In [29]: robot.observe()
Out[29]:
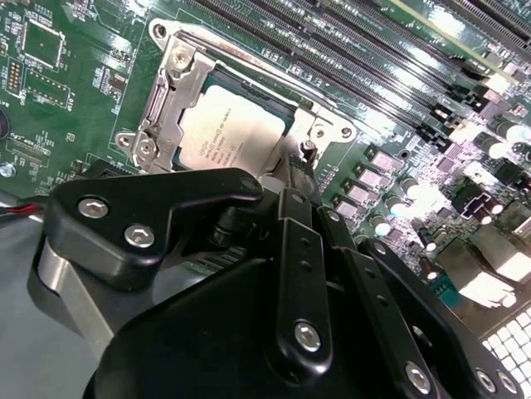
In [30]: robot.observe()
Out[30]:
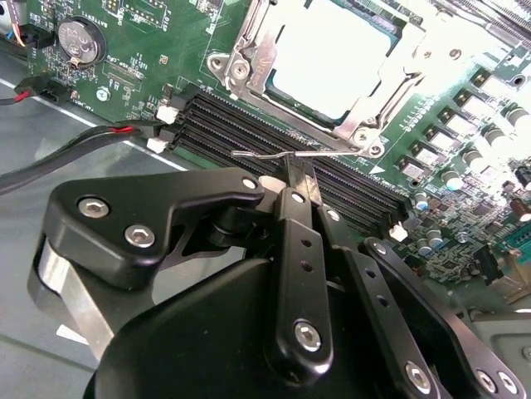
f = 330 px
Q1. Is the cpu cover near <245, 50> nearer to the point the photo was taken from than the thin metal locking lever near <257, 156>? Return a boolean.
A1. True

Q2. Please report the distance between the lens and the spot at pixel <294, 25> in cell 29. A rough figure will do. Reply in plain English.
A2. Looking through the camera, the spot at pixel <294, 25> in cell 29 is about 0.13 metres away.

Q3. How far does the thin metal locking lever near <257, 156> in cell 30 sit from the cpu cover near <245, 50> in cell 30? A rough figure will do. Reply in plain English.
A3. The cpu cover near <245, 50> in cell 30 and the thin metal locking lever near <257, 156> in cell 30 are 0.06 metres apart.

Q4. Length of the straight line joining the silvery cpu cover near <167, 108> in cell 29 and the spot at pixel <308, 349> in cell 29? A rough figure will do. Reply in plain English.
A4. The silvery cpu cover near <167, 108> in cell 29 and the spot at pixel <308, 349> in cell 29 are 0.12 metres apart.

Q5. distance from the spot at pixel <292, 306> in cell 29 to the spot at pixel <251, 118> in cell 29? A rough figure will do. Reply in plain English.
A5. As the crow flies, the spot at pixel <292, 306> in cell 29 to the spot at pixel <251, 118> in cell 29 is 0.10 metres.

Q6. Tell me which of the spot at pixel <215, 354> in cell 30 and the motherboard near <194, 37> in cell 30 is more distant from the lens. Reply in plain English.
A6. Given the spot at pixel <215, 354> in cell 30 and the motherboard near <194, 37> in cell 30, the farther one from the lens is the motherboard near <194, 37> in cell 30.

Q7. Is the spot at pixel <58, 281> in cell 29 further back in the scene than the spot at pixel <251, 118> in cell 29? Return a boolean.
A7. False

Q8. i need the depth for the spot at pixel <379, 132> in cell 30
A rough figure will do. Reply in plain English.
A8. The depth of the spot at pixel <379, 132> in cell 30 is 0.17 metres.

